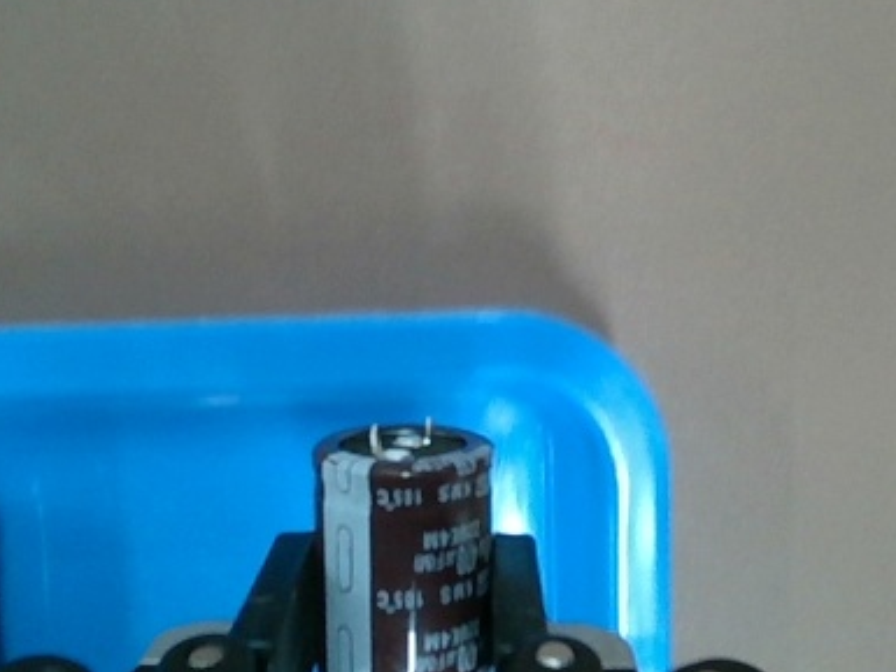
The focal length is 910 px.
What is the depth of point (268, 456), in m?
0.221
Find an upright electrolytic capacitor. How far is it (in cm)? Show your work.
Pixel: (403, 587)
Opposite edges: (325, 588), (490, 586)
Span in the image = sqrt((490 - 325)^2 + (588 - 586)^2) = 165 px
Physical span ≈ 2.6 cm
Depth = focal length * physical span / span in the image = 910 * 2.6 / 165 = 14.3 cm
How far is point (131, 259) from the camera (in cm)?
21.5
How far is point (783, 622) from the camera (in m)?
0.234
